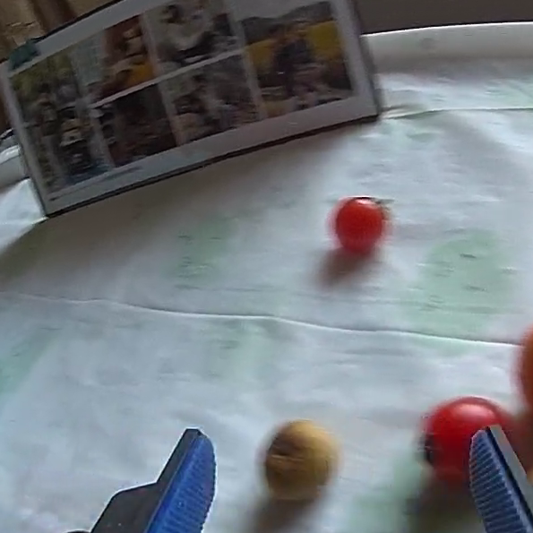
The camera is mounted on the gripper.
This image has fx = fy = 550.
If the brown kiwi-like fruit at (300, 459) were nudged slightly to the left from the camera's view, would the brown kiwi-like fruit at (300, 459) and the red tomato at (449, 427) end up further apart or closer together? Further apart.
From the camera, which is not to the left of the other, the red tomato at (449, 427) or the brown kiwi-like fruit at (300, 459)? The red tomato.
